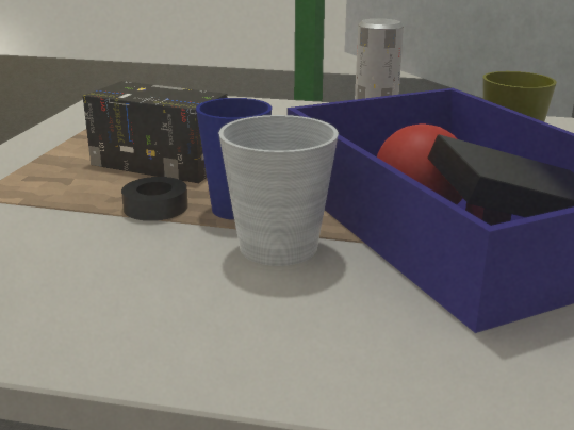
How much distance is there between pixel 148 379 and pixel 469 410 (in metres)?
0.19

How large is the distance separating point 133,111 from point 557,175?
40.0cm

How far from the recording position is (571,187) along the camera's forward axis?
524 millimetres

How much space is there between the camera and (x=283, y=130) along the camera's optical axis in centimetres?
56.1

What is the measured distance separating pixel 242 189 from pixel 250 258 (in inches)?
2.42

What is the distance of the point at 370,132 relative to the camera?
711 millimetres

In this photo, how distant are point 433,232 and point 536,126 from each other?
0.22m

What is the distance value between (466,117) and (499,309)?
319mm

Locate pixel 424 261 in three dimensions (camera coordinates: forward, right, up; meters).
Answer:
(0.491, 0.099, -0.033)

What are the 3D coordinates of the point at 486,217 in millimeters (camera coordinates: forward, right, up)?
(583, 171, -2)

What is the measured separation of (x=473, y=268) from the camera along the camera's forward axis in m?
0.44

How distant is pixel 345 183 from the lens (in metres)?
0.58

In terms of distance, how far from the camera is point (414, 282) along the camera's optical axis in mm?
508

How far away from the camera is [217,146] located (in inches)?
22.62

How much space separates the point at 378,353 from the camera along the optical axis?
1.420 ft

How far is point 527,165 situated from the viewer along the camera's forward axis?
1.780ft

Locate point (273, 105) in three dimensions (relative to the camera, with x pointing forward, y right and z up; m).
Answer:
(0.950, -0.019, 0.152)
